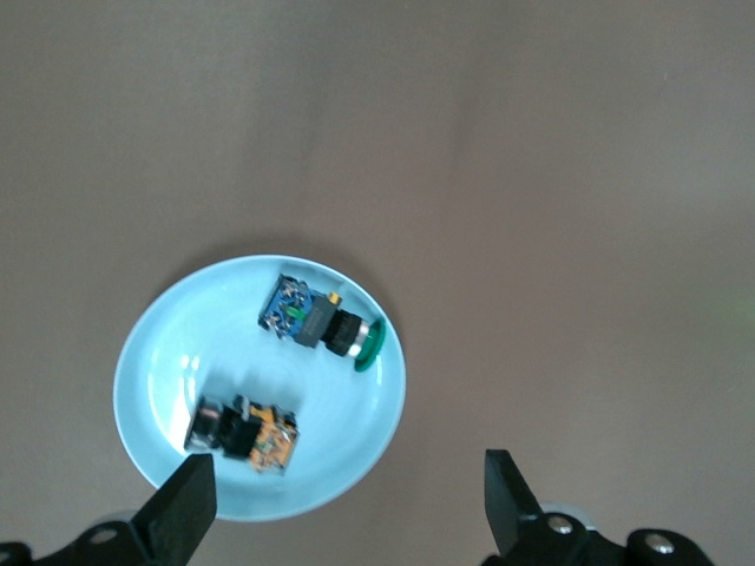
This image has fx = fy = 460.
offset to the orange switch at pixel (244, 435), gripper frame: Left 77mm, then down 43mm, then forward 123mm.
